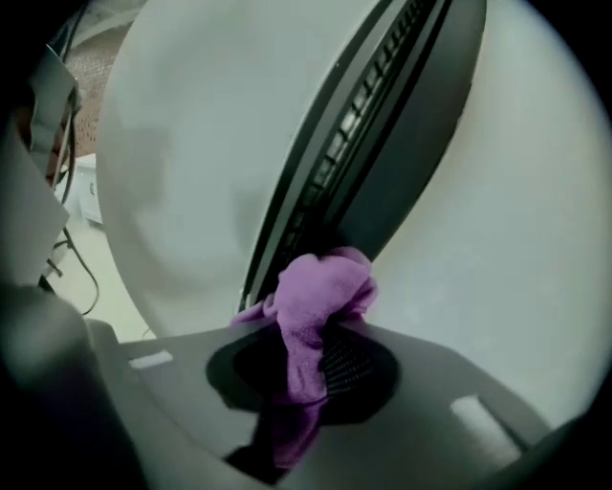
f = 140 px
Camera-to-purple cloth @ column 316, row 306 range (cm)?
8.6 cm

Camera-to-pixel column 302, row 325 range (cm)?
8.4 cm

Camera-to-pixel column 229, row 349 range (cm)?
5.0 cm

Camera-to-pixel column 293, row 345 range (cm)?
8.4 cm

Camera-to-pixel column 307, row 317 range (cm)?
8.5 cm

